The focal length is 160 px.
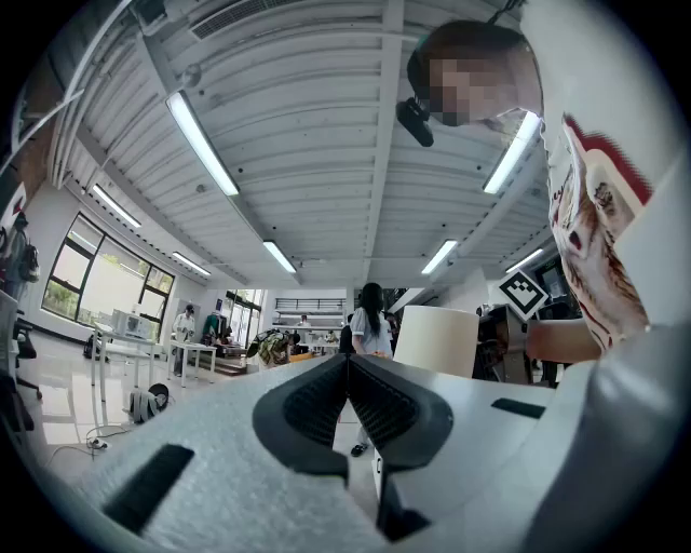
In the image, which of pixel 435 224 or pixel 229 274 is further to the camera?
pixel 229 274

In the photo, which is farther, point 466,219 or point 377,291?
point 466,219

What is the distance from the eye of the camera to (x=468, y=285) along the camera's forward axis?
4366mm

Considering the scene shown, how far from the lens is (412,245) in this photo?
3.253 metres

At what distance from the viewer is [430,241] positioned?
3093 millimetres

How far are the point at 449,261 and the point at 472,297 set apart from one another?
211.6 cm

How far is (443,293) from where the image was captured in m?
5.479

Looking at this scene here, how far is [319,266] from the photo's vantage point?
4113 millimetres

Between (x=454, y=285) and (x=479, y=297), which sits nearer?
(x=479, y=297)

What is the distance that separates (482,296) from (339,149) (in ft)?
16.335

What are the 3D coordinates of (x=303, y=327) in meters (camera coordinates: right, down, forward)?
(-1.076, 1.352, 4.025)

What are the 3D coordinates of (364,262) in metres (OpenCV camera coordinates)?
(0.430, -0.288, 3.723)

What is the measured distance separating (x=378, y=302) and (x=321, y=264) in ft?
8.834

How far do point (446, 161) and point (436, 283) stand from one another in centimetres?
396.1

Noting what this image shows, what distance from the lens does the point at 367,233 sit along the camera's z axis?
2745 millimetres

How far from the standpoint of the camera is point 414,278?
4.816 m

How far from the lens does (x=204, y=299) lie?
4.504 meters
